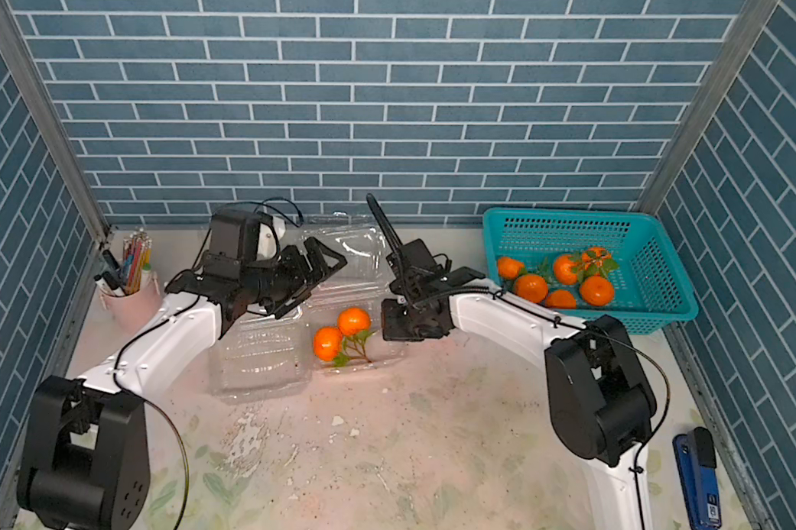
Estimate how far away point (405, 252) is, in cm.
82.2
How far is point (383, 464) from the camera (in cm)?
89.5
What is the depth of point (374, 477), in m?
0.889
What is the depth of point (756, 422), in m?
0.922
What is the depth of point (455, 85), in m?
1.010
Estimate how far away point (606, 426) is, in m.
0.566
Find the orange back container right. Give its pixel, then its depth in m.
(596, 290), 1.076 m
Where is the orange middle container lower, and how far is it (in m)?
(597, 254), 1.103 m
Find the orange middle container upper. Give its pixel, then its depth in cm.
(564, 265), 109.8 cm
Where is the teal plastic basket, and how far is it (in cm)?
(651, 293), 108.4 cm
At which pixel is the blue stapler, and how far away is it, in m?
(695, 449), 0.875 m
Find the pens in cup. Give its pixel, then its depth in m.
(122, 276), 1.003 m
